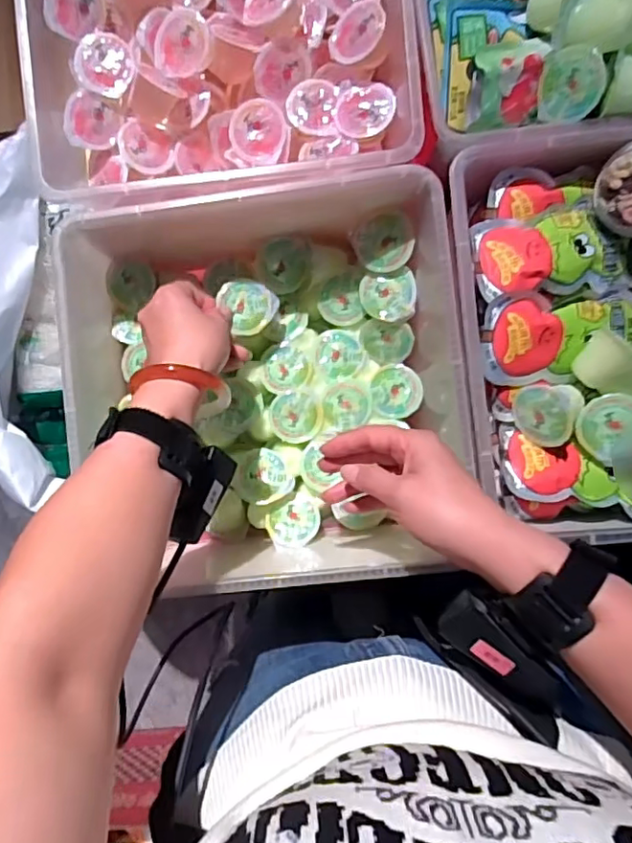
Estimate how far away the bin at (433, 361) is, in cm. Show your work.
Edges: (66, 423), (466, 361)
Actual size ≈ 34.4 cm
Size in the image = sqrt((466 - 66)^2 + (423 - 361)^2) = 405 px
Focal length ≈ 580 px
Distance from the camera = focal length * actual size / size in the image = 580 * 34.4 / 405 = 49.3 cm
